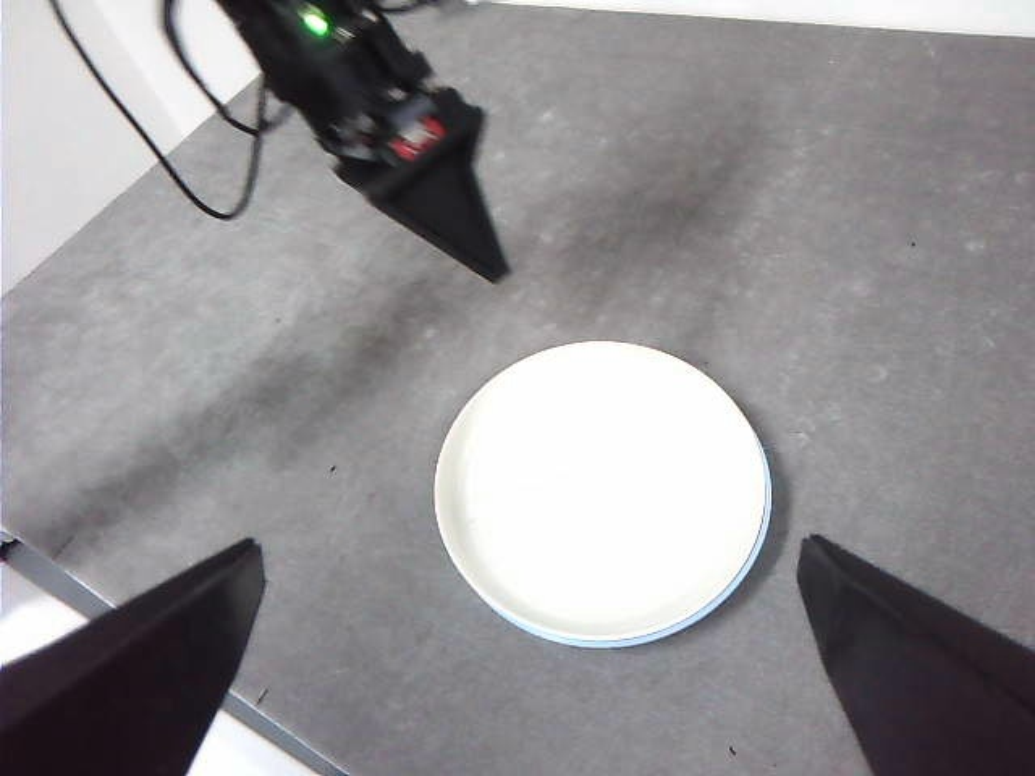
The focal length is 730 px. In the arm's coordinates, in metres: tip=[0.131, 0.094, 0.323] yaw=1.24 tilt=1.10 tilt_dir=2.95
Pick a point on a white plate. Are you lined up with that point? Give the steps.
White plate: pixel (597, 485)
Spot straight below the gripper: below the image
Gap right in the image ≈ -0.031 m
Gap up in the image ≈ 0.202 m
Image right, in the arm's axes = (cos(yaw), sin(yaw)) = (cos(1.24), sin(1.24)) = (0.325, 0.946)
Image up, in the arm's axes = (-sin(yaw), cos(yaw)) = (-0.946, 0.325)
Move = gap right * image right + gap up * image up = -0.031 * (0.325, 0.946) + 0.202 * (-0.946, 0.325) = (-0.201, 0.036) m
New position = tip + move = (0.131, 0.094) + (-0.201, 0.036) = (-0.070, 0.130) m
Distance to move = sqrt((-0.201)^2 + 0.036^2) = 0.204 m
Lined up (within 0.02 m)? 0.204 >= 0.02, so no
